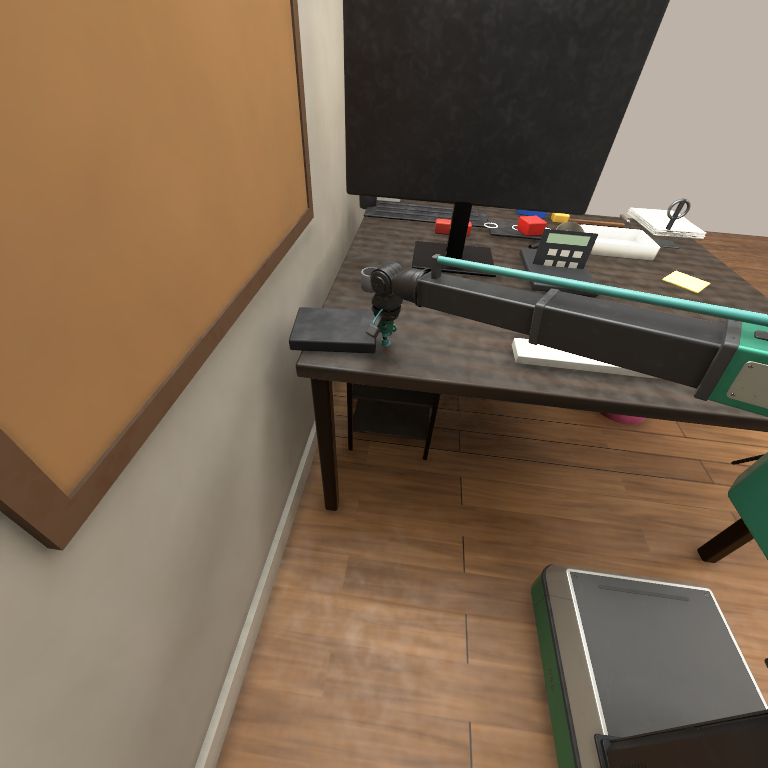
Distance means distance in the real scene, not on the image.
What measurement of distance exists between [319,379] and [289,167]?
556 millimetres

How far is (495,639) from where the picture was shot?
3.795 feet

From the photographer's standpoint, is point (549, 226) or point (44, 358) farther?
point (549, 226)

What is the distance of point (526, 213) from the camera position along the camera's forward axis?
5.931 ft

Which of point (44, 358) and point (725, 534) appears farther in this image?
point (725, 534)

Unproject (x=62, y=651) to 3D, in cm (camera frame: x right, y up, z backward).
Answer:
(-39.1, -32.5, -45.4)

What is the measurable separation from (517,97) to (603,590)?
139.7 centimetres

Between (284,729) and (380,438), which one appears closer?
(284,729)

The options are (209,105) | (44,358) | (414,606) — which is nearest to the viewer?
(44,358)

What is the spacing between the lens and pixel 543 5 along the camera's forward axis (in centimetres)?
92.3

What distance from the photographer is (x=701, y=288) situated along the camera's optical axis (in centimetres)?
131.8

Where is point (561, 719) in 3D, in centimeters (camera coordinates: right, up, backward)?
(44.0, -83.2, -92.7)

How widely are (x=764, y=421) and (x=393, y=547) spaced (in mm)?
1097

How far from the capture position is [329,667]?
1.08 meters

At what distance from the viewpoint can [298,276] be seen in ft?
3.90

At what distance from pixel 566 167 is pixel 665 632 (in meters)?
1.33

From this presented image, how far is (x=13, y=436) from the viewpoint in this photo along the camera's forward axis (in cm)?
35.5

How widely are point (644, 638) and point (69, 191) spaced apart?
1426 mm

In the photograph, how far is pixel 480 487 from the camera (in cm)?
155.2

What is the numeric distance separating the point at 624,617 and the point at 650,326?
0.86 metres

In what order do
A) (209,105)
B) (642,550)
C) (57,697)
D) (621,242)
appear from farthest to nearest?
1. (621,242)
2. (642,550)
3. (209,105)
4. (57,697)

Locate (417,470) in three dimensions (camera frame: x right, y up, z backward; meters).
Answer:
(0.143, -0.370, -1.598)

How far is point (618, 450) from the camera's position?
1733 mm
